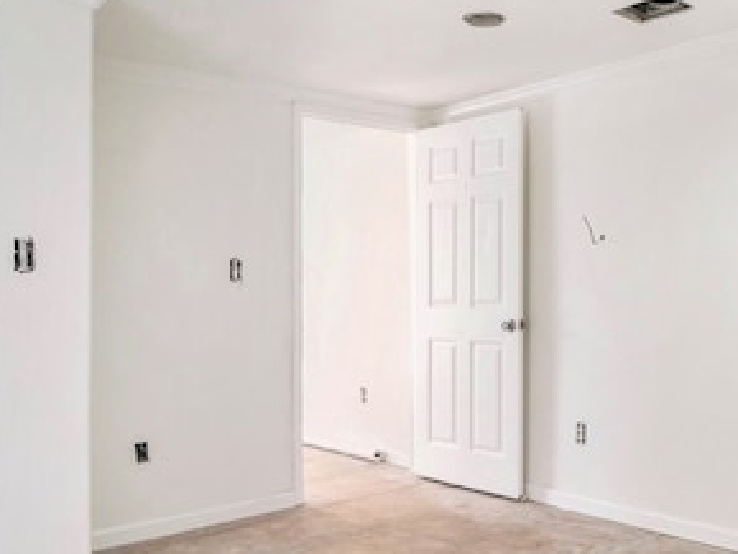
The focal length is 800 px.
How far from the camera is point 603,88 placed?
3943 mm

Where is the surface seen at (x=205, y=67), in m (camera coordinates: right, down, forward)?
(-0.76, -1.01, 4.12)

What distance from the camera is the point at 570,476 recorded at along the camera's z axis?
13.4 ft

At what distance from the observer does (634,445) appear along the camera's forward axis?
3.75 meters

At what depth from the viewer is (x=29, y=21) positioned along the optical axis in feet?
9.62

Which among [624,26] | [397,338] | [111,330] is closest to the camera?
[624,26]

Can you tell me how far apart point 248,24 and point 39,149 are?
3.24 feet

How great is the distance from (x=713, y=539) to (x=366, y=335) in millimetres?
2828

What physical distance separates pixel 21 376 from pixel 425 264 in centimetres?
252

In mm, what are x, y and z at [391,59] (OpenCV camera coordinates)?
(130, -1030, 3887)

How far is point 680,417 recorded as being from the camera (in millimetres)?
3549

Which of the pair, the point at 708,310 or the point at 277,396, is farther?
the point at 277,396

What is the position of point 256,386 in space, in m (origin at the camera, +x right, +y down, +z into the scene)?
(-0.56, 0.58, 4.34)

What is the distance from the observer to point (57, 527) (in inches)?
116

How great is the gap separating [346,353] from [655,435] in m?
2.63

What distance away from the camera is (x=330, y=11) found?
10.6ft

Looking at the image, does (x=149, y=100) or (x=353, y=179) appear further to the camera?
(x=353, y=179)

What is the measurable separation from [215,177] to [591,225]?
193 centimetres

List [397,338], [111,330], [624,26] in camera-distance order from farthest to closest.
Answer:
[397,338] → [111,330] → [624,26]

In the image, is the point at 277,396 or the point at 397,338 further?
the point at 397,338

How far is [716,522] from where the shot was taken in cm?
338

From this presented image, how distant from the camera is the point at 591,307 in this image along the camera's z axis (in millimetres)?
4016

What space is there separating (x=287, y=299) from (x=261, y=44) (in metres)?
1.37
